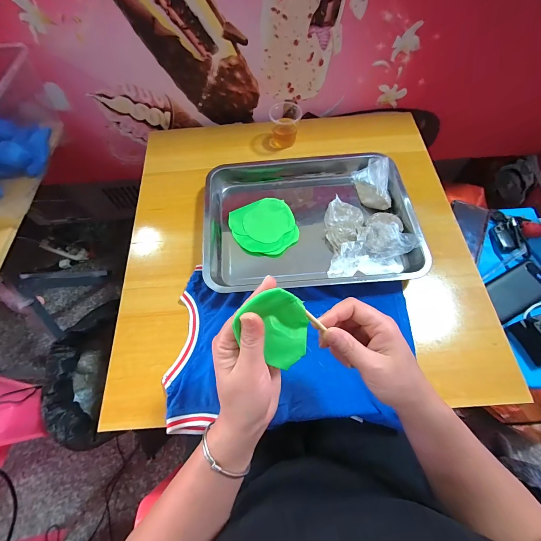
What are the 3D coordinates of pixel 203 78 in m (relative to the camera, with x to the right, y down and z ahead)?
(-0.147, -0.418, 0.591)

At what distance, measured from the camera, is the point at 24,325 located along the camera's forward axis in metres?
1.001

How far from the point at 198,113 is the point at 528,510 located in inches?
33.32

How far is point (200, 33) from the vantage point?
0.528 metres

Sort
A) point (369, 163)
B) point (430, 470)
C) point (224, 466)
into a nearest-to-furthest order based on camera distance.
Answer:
point (224, 466)
point (430, 470)
point (369, 163)

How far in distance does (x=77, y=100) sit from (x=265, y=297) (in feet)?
2.419

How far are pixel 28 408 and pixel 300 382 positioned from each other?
0.623 m

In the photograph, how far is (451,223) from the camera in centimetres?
50.9

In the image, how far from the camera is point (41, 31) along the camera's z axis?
521mm

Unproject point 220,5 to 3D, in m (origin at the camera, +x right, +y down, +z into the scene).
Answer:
(-0.090, -0.483, 0.496)

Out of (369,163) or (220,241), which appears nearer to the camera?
(220,241)

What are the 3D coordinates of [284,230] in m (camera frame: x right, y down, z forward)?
(0.025, -0.072, 0.490)

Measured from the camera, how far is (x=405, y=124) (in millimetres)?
640

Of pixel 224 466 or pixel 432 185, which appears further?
pixel 432 185

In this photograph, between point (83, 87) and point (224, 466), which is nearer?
point (224, 466)

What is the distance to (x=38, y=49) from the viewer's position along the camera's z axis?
1.780 feet

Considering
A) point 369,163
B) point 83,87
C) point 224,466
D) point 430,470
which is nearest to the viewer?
point 224,466

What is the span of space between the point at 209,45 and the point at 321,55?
9.07 inches

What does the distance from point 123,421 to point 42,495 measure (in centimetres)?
76.4

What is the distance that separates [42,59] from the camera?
0.555m

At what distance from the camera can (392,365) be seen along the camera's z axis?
0.239m

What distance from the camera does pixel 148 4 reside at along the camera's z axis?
1.598ft

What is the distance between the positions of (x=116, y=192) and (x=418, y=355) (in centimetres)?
106.9
